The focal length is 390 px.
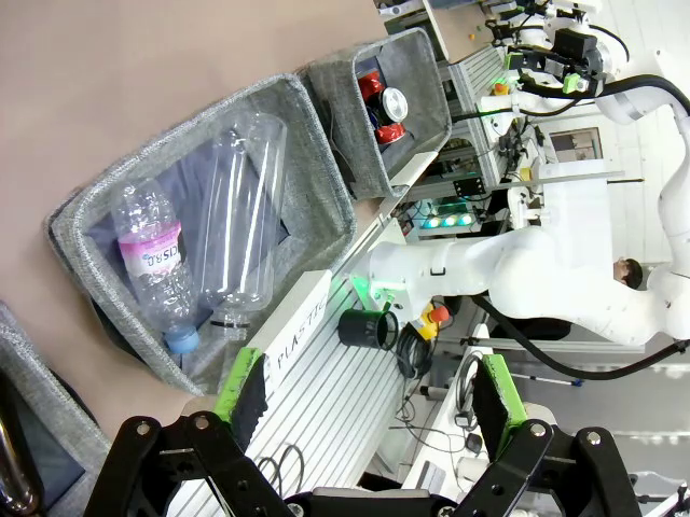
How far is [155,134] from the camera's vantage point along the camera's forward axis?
0.367 meters

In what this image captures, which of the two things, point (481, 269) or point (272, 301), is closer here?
point (272, 301)

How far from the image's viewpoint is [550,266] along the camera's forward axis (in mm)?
663

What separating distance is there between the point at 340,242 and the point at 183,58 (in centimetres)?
29.7

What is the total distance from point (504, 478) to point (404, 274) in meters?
0.764

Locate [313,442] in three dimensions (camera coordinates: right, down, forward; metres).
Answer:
(-0.065, 0.365, 0.744)

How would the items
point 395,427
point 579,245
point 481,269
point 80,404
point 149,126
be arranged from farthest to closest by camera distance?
point 579,245 → point 395,427 → point 481,269 → point 149,126 → point 80,404

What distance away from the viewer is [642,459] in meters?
1.755

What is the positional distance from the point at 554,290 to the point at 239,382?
67.1 centimetres

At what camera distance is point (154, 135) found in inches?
14.42

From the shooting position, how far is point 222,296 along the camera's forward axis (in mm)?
426

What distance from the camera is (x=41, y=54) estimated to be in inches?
10.00

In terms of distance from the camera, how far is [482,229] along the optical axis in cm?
232.6

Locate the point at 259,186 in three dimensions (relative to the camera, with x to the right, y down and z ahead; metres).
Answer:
(-0.106, -0.096, 0.469)

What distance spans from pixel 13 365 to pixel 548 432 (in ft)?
1.174

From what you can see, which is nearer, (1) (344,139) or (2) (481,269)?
(1) (344,139)

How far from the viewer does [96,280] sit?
23.3 centimetres

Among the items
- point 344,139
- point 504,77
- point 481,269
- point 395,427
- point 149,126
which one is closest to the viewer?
point 149,126

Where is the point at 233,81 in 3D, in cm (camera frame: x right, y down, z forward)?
(-14.0, -23.0, 44.2)

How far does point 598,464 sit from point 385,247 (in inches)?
32.34

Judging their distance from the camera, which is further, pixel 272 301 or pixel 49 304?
pixel 272 301

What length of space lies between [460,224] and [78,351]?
2.347 meters

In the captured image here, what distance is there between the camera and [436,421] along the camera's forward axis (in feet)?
3.083
